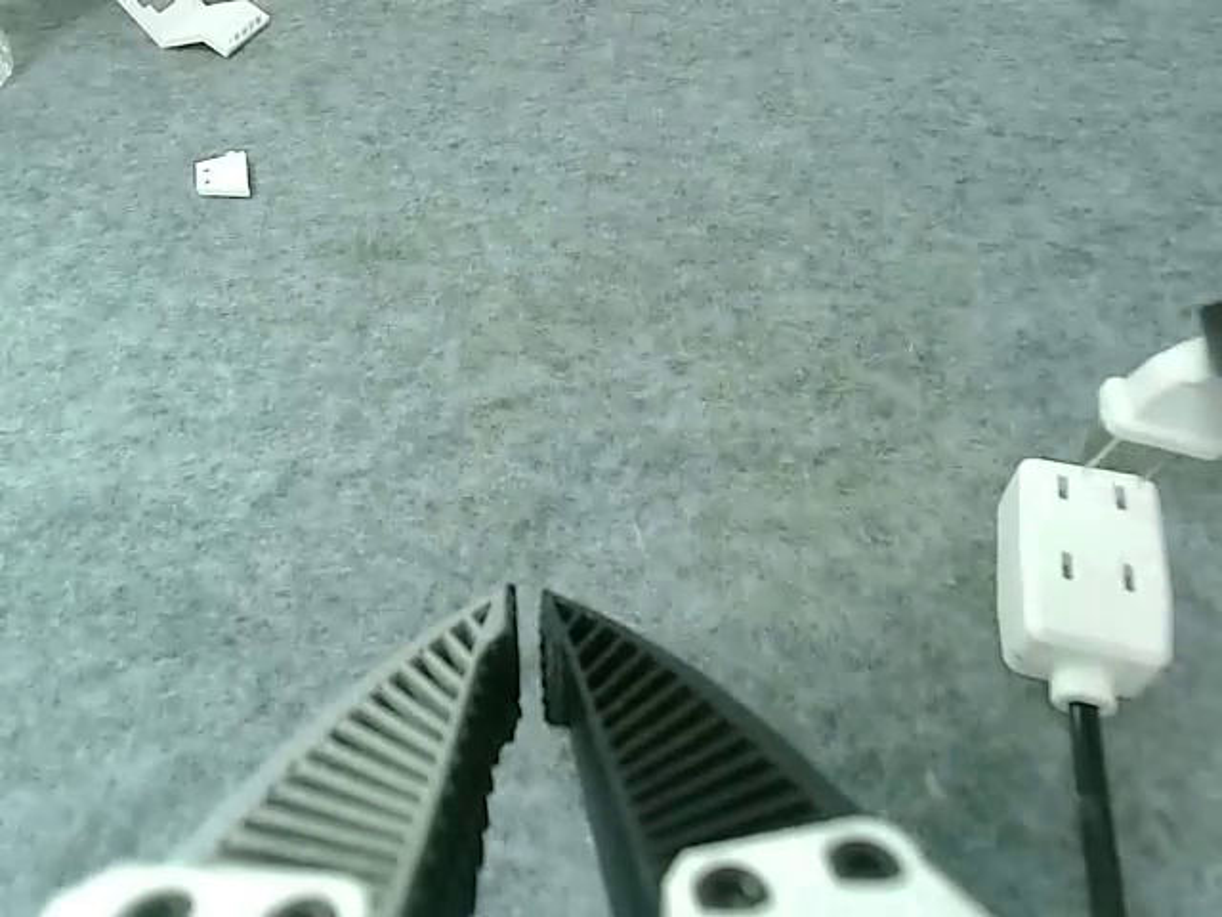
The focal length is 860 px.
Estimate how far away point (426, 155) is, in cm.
33.4
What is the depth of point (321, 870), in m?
0.078
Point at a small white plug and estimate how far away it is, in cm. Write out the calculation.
Location: (1083, 581)
Edges: (1084, 469), (1084, 702)
Size in pixels = 702 - 469 = 233 px
Actual size ~ 5.4 cm
Depth = focal length * actual size / size in pixels = 860 * 5.4 / 233 = 19.9 cm
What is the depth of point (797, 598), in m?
0.206
